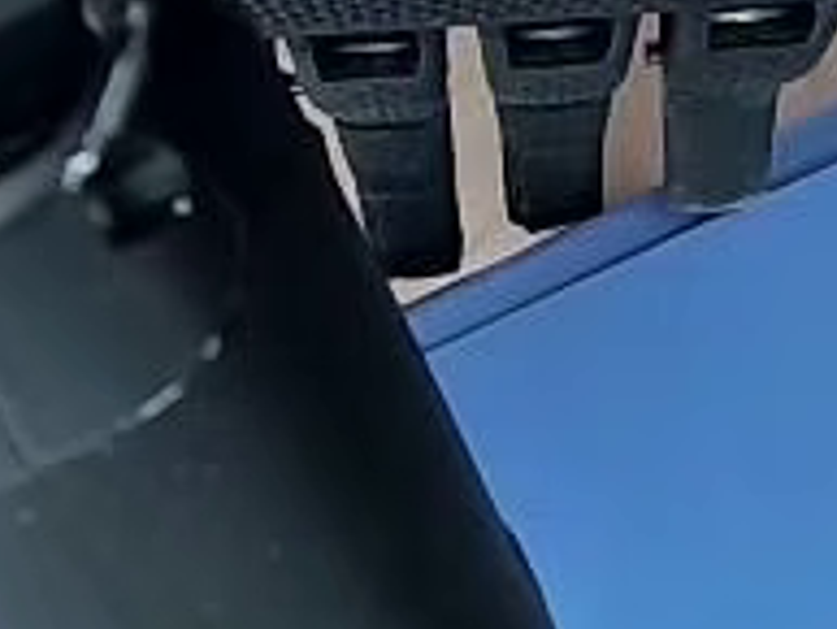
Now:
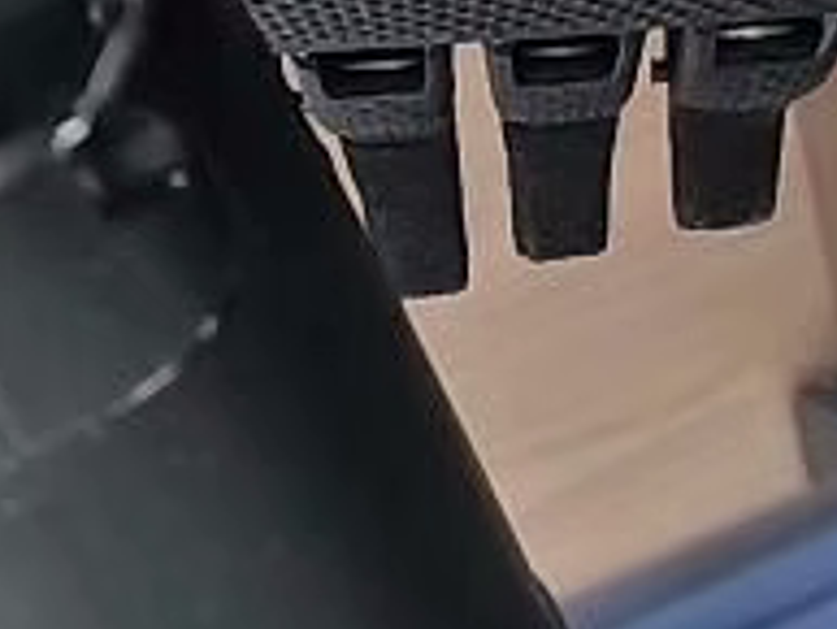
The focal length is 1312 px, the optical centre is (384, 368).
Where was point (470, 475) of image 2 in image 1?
on the gripper
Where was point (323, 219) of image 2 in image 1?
on the gripper
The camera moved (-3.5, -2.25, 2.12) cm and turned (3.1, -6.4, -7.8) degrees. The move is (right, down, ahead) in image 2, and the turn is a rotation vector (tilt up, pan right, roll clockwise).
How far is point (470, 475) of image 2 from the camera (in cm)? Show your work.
Same point in image 1: it moves with the camera, so can't triangulate
Depth by eye ≈ 7.5 cm
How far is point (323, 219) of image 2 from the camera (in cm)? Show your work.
Same point in image 1: it moves with the camera, so can't triangulate
Depth by eye ≈ 6.5 cm
